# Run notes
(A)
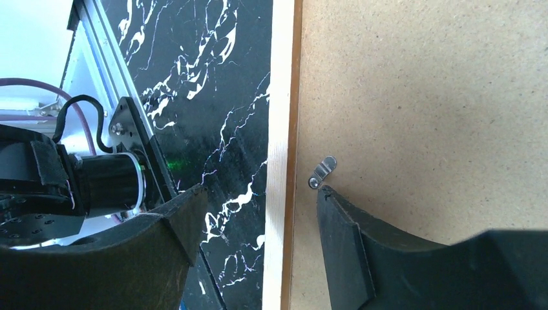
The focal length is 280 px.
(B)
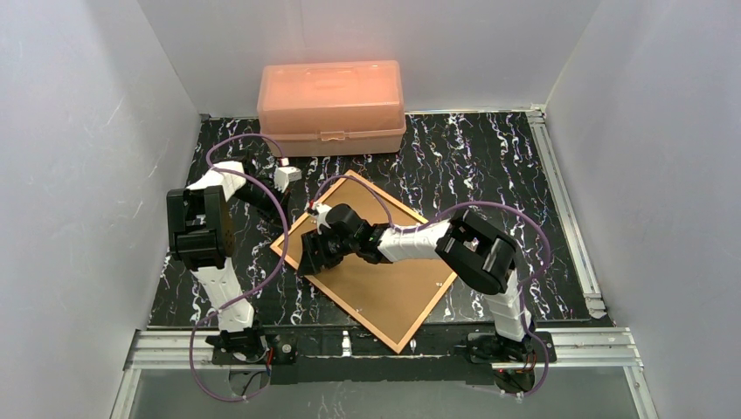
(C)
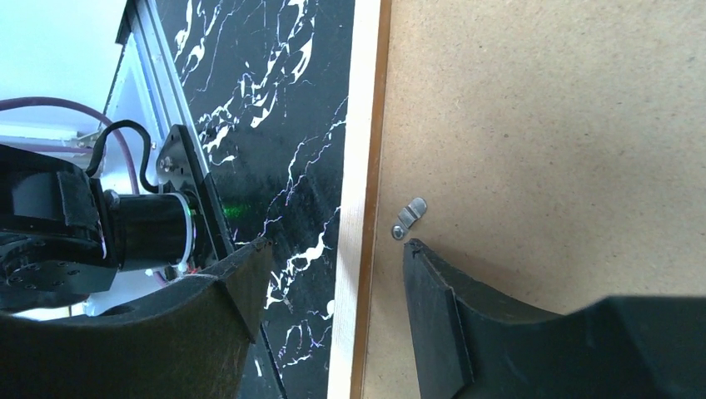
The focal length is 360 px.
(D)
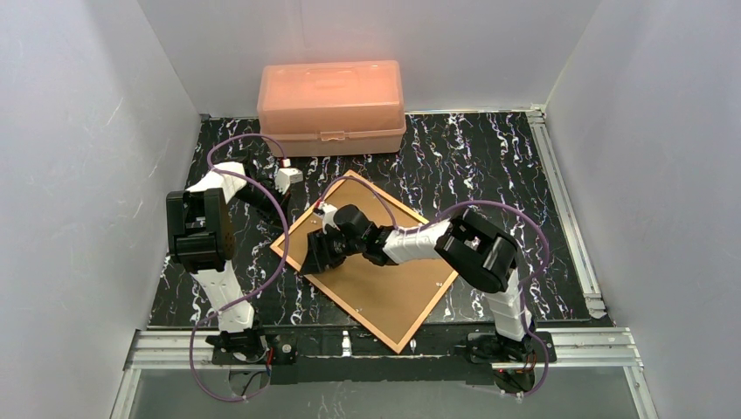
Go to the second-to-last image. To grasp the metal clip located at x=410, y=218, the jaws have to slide right.
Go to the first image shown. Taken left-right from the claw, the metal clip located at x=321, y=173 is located 3 centimeters to the right.
